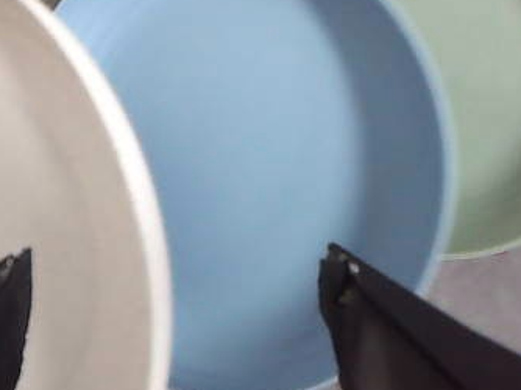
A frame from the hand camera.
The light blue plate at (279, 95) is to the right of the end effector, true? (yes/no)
Yes
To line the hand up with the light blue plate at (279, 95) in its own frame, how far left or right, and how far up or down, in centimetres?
4.3cm to the right / 2.0cm down
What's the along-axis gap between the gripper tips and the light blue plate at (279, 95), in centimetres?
17.0cm
